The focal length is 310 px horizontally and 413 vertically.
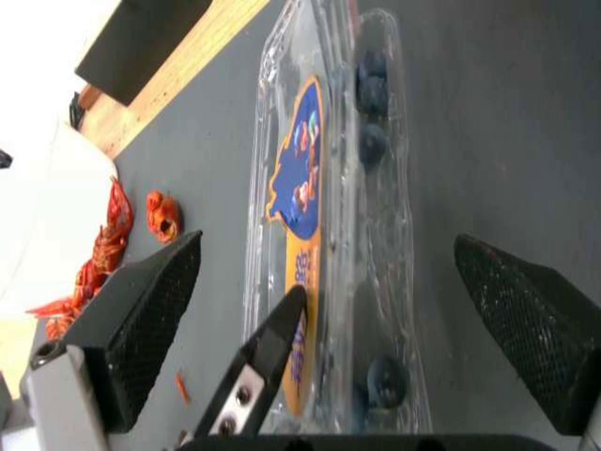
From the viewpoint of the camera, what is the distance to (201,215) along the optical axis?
302mm

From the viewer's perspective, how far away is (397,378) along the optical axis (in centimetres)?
14.4

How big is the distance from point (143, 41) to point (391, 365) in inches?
18.55

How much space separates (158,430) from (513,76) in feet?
1.050

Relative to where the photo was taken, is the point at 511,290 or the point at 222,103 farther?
the point at 222,103

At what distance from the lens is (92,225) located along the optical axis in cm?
39.1

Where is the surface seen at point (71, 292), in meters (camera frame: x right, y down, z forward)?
(-0.291, 0.061, 0.385)

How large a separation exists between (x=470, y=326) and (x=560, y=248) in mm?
45

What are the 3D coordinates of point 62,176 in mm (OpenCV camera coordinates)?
(-288, -48, 366)

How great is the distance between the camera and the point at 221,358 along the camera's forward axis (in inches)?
9.36

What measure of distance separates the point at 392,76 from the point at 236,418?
18.5cm

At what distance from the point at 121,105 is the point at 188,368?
42.8cm

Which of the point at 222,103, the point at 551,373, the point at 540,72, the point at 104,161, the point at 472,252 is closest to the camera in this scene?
the point at 551,373

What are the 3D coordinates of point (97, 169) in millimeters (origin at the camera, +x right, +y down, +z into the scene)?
(-280, -61, 416)

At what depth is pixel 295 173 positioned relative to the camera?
183 millimetres

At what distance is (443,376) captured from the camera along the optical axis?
0.484 ft

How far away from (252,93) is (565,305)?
28.0 cm

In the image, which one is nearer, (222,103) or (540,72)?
(540,72)

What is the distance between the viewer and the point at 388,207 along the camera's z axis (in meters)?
0.180

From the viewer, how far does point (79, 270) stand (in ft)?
1.243

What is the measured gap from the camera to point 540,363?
7.8cm

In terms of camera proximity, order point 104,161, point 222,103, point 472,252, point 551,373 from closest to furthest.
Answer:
point 551,373, point 472,252, point 222,103, point 104,161

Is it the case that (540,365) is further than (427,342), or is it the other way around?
(427,342)
